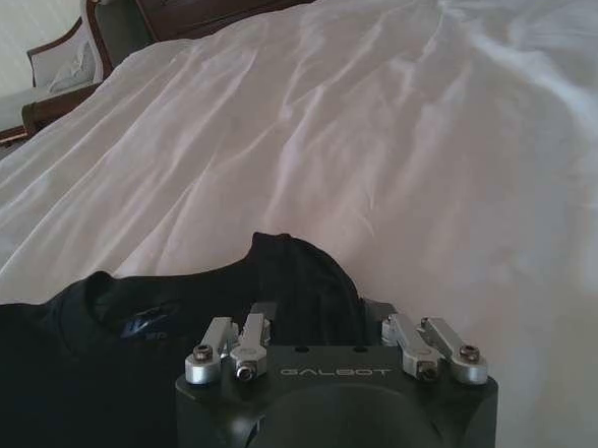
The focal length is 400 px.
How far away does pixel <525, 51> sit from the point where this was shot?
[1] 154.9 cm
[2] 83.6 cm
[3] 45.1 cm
3
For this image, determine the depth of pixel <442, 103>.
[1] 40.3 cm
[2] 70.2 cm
1
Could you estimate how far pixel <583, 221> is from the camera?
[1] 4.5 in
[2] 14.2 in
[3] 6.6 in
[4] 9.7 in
4
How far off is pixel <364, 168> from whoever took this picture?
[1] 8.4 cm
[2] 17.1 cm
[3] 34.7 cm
3
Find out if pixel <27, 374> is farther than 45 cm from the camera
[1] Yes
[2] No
2
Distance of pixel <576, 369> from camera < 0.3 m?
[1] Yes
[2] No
1
